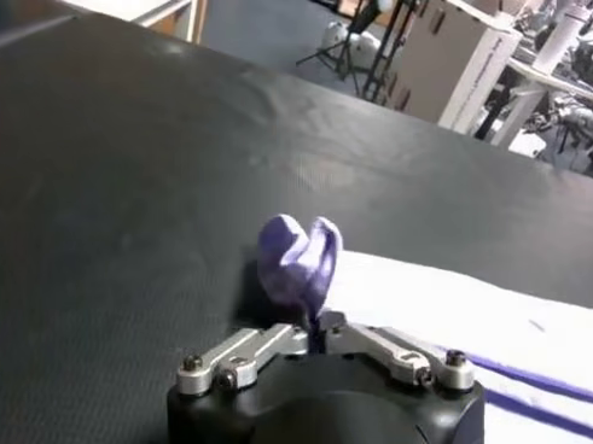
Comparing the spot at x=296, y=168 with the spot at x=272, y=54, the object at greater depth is the spot at x=272, y=54.
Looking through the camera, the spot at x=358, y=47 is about 342.9cm away.
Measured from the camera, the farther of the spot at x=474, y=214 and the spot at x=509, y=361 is the spot at x=474, y=214.
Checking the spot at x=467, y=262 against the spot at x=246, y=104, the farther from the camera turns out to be the spot at x=246, y=104.
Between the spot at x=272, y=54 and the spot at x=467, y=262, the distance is 324.6cm.
